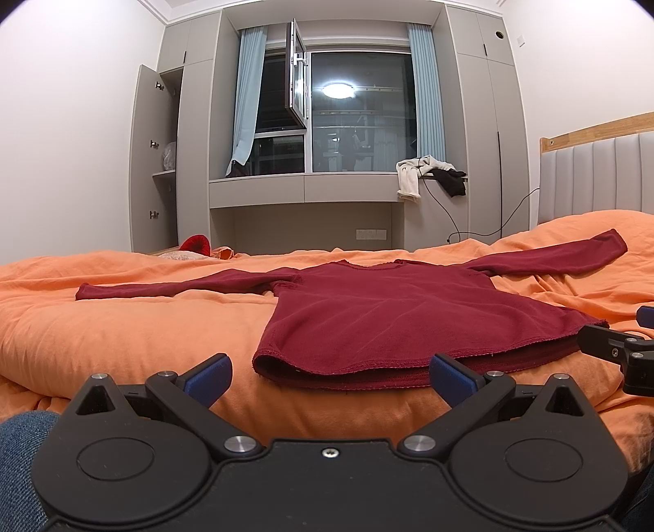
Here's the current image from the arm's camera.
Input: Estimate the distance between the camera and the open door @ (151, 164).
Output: about 195.1 cm
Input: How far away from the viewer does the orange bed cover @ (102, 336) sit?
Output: about 25.1 cm
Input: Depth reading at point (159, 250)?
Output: about 216.1 cm
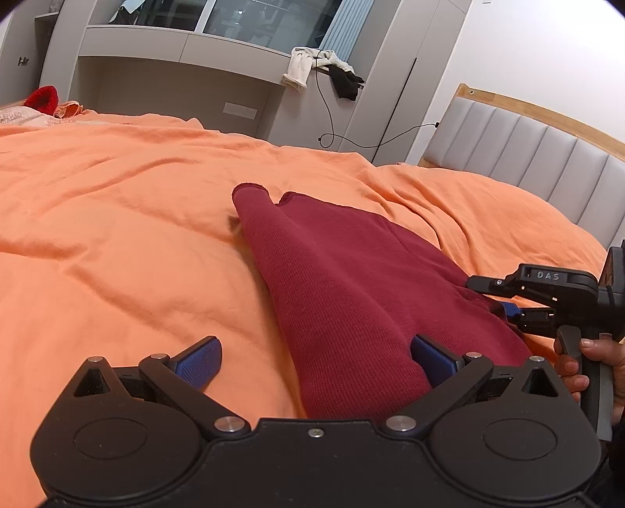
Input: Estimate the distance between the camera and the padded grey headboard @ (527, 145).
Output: about 92.5 cm
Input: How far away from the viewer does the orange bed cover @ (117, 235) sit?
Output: about 19.2 cm
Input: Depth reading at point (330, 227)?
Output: about 26.2 cm
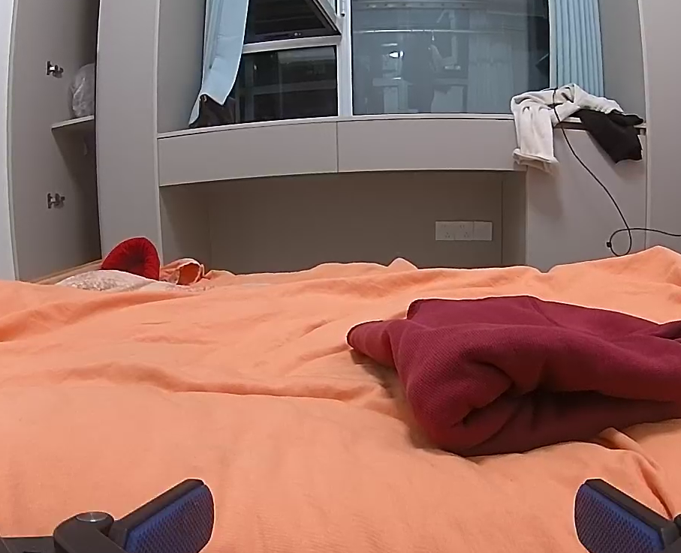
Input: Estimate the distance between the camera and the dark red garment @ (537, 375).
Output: about 29.5 cm
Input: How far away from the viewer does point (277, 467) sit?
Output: about 26.4 cm
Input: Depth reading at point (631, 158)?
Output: about 183.4 cm
